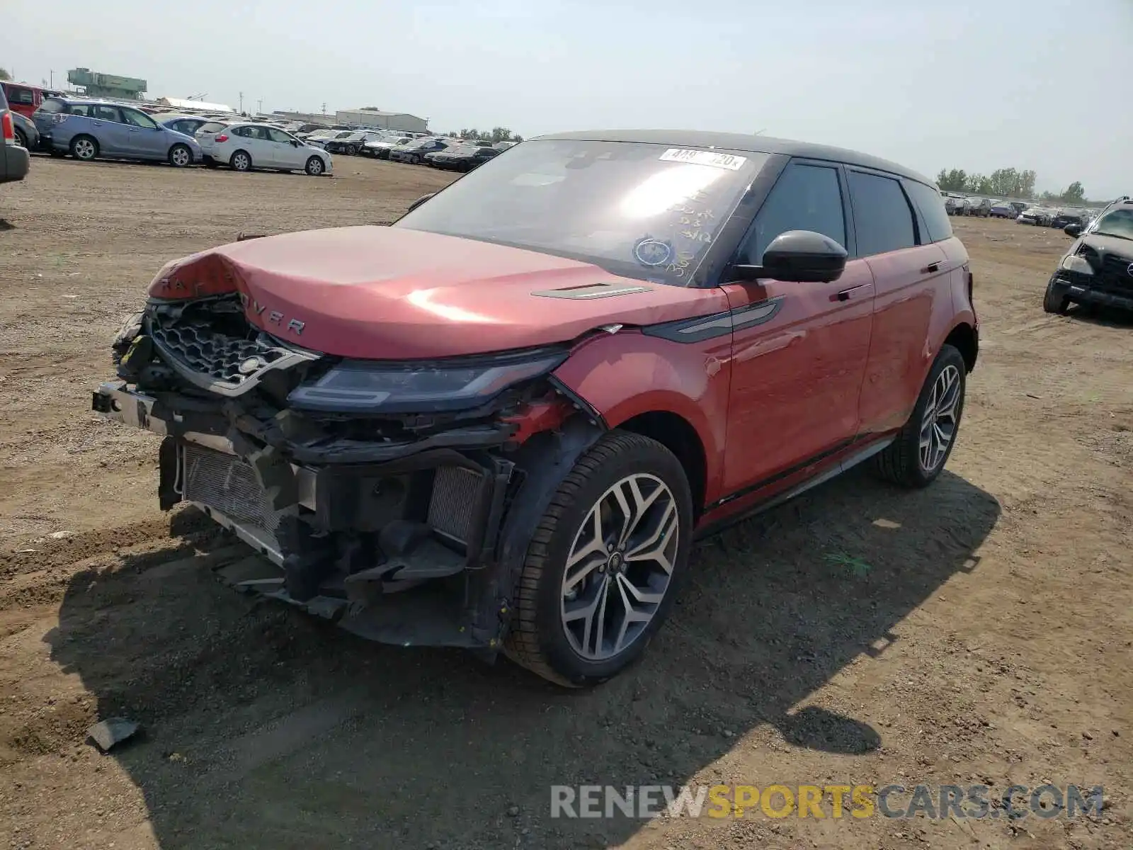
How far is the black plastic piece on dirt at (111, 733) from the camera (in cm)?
268.9
